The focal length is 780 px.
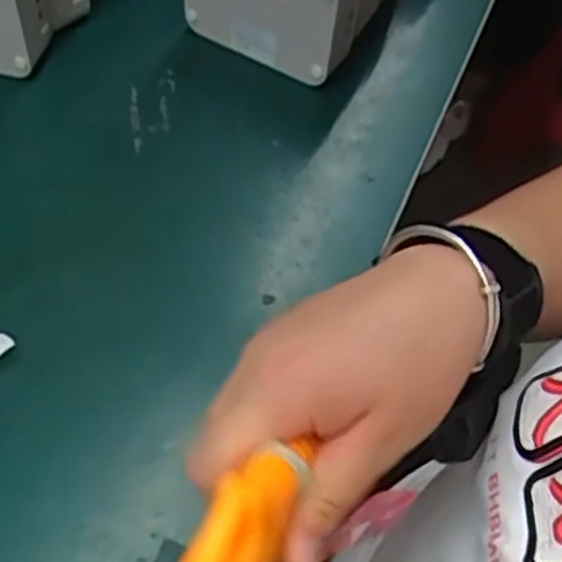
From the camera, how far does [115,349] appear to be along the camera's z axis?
1.615 ft

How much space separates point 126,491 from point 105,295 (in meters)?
0.144

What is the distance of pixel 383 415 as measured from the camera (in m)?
0.283

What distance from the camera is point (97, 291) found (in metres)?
0.502

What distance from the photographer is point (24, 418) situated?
1.415 ft

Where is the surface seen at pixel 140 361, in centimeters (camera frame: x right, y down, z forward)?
(-9.0, 5.2, 49.7)

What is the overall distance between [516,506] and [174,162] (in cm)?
35.5

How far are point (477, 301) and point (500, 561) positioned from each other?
0.317 feet

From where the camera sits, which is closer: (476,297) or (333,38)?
(476,297)

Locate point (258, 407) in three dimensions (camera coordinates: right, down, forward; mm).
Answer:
(-8, 45, 279)

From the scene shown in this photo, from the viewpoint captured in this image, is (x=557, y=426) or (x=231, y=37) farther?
(x=231, y=37)

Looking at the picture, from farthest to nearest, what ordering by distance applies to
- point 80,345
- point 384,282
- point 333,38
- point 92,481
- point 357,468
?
1. point 333,38
2. point 80,345
3. point 92,481
4. point 384,282
5. point 357,468

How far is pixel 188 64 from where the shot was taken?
57.4 centimetres

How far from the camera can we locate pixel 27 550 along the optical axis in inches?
15.32

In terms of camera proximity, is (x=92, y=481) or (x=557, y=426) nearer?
(x=557, y=426)

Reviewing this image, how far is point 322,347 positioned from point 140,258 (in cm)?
27.6

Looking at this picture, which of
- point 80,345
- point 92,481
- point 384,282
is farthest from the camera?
point 80,345

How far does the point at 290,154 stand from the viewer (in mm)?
560

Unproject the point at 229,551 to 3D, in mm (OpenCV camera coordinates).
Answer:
(-15, 80, 232)

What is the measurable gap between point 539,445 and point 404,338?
6.5 centimetres

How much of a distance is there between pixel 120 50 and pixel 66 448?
0.326 metres

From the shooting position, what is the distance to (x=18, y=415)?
431 mm

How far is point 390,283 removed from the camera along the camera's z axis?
0.310 metres
